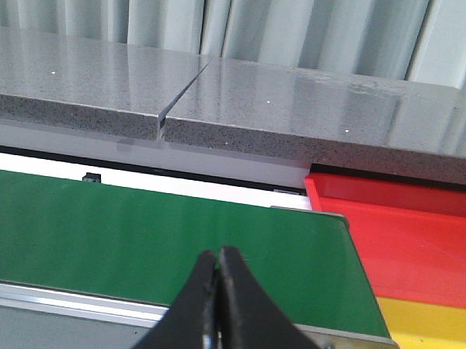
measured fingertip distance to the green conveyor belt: 23.2cm
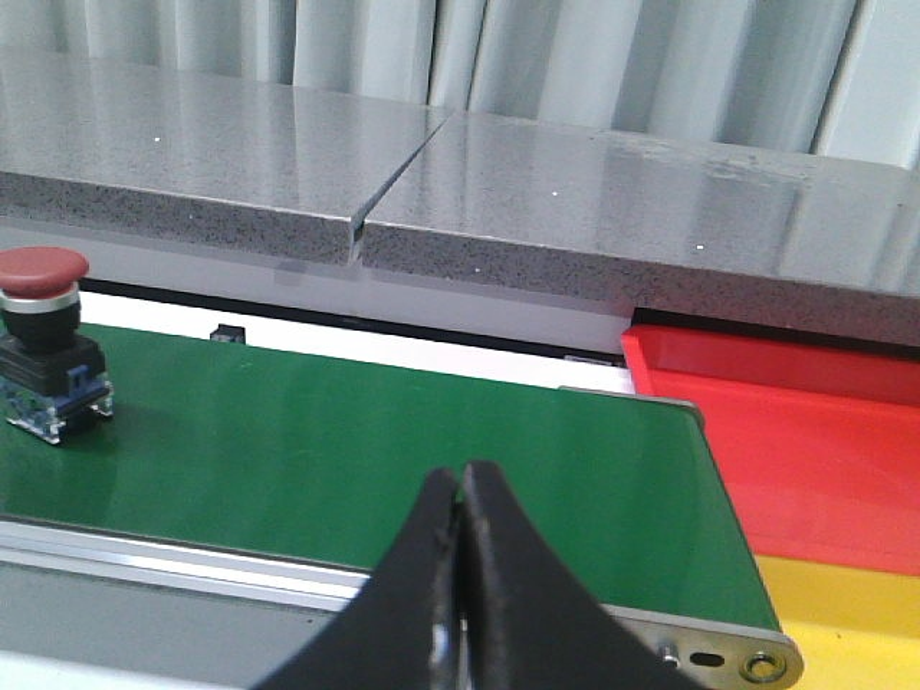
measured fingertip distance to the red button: 22.8cm
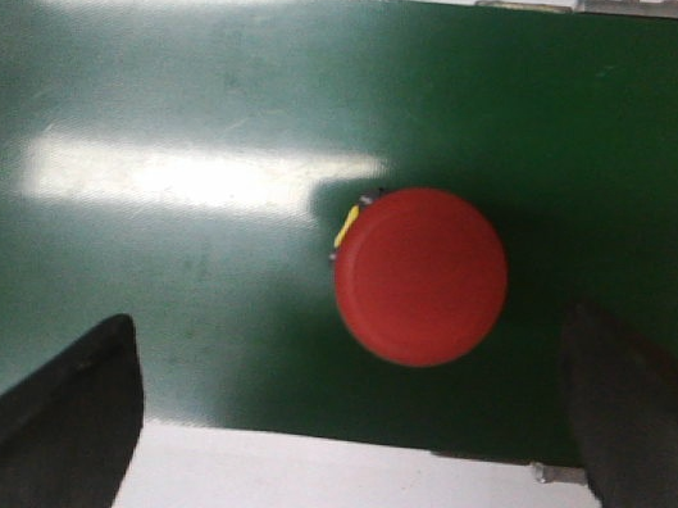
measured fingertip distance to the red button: 3.4cm
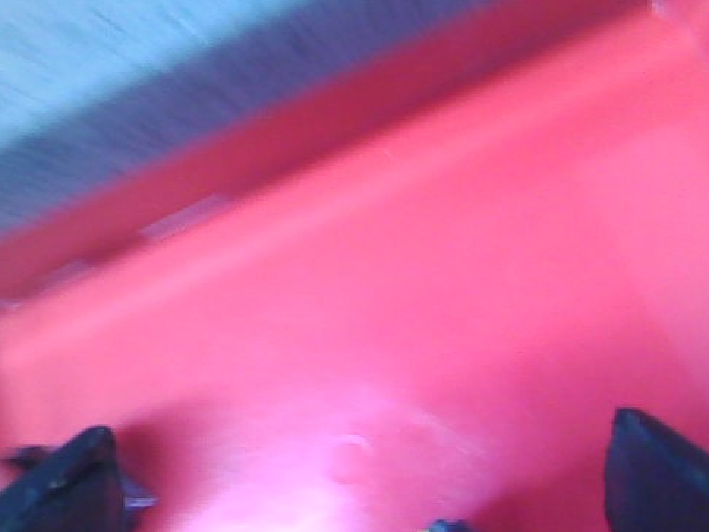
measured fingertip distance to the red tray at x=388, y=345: 13.2cm
